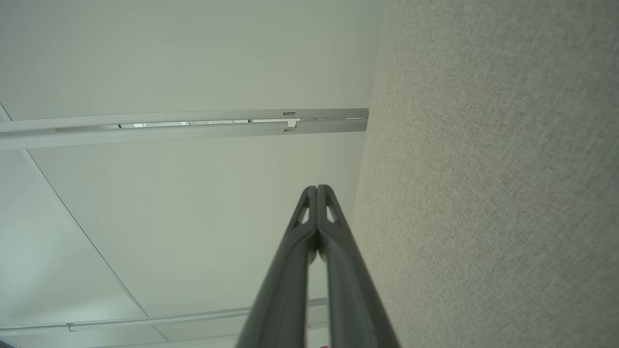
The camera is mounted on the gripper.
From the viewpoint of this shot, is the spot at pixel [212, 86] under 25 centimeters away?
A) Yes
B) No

B

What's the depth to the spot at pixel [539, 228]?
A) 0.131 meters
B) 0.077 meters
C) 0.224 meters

A

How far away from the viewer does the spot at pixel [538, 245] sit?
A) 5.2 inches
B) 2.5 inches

A

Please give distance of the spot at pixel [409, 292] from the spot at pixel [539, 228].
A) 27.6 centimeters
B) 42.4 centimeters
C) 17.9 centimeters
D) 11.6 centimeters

C

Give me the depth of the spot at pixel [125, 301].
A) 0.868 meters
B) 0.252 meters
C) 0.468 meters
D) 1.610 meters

A

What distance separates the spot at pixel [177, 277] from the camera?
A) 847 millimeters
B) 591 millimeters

A

